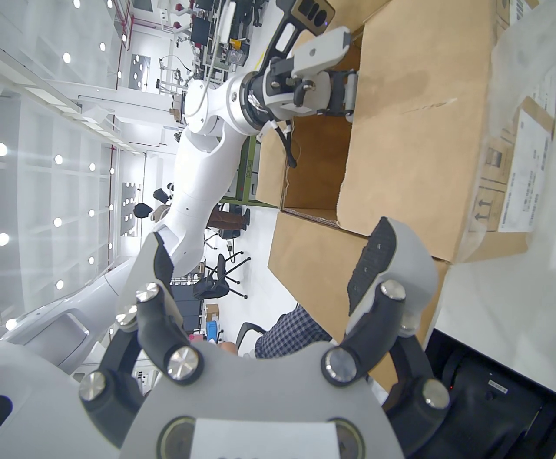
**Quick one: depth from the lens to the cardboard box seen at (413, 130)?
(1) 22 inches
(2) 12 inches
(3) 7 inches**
3

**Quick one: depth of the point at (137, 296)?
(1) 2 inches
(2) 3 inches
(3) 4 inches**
2

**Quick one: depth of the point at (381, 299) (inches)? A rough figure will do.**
3 inches.

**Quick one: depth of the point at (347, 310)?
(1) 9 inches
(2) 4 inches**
1

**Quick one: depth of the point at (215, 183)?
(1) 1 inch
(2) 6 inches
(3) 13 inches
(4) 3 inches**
3

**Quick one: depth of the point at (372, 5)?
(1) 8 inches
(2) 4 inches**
1

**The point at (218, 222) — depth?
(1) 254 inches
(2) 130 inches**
2

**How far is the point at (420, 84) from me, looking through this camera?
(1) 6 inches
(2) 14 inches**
1

